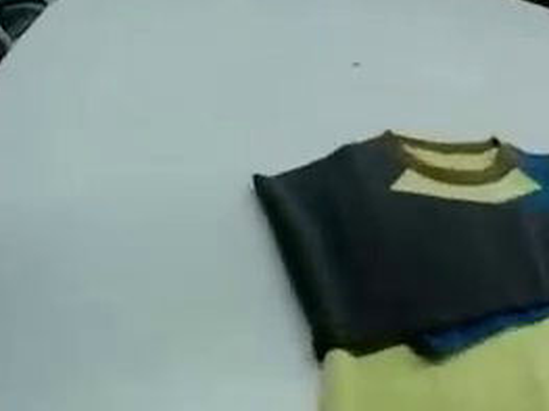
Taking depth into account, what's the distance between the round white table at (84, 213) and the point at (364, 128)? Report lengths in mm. 255 mm
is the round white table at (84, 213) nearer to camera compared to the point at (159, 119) yes
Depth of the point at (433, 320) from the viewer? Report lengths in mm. 244 mm
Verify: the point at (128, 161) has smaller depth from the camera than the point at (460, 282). no
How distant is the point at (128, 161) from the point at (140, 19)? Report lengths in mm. 339 mm
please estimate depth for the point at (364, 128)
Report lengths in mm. 409 mm
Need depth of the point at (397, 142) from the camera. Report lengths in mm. 386 mm
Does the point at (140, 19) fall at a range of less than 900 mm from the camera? yes
